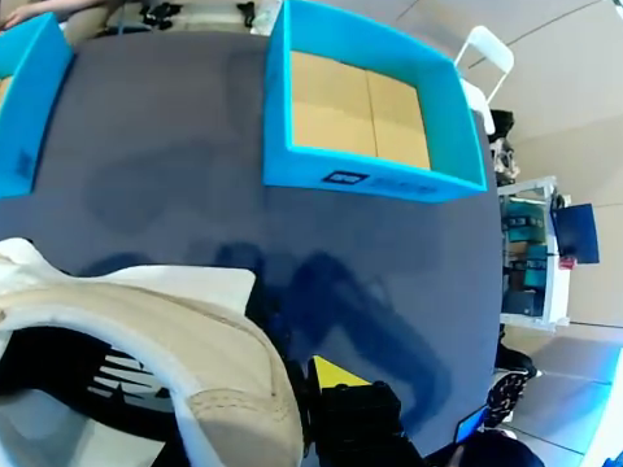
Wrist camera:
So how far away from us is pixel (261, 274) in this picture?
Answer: 40.0 cm
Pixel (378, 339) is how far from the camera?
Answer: 46.4 cm
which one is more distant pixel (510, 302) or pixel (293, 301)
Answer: Pixel (510, 302)
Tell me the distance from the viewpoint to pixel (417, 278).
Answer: 51.0 cm
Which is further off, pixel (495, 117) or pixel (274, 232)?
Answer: Pixel (495, 117)
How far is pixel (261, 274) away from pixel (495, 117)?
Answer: 196.6 cm
